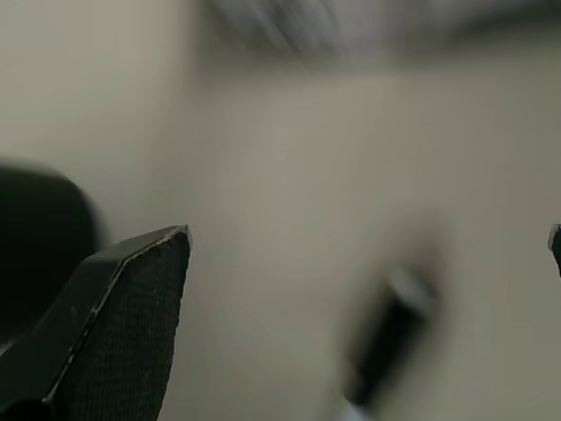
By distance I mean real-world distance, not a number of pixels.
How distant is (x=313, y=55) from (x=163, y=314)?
0.329 feet

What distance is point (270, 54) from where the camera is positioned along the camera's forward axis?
16.4 cm

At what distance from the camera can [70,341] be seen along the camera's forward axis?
6.3 cm

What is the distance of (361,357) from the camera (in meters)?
0.149

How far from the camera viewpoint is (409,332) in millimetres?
144

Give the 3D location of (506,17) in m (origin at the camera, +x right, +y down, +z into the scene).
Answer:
(0.062, -0.053, 0.137)

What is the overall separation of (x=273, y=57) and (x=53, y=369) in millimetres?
125

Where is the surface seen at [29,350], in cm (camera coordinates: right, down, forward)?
(-3.0, 1.7, 6.4)

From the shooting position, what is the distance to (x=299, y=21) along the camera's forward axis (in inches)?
6.31

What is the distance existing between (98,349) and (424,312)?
9.8cm

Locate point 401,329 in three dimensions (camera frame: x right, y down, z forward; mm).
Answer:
(34, 34, 145)

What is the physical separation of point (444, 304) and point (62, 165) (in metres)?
0.147

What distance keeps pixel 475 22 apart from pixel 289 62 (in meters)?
0.057

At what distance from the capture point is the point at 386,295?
0.480ft

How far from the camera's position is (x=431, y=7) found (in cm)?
14.6

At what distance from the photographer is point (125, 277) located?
7.5cm

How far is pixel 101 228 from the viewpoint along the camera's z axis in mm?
192
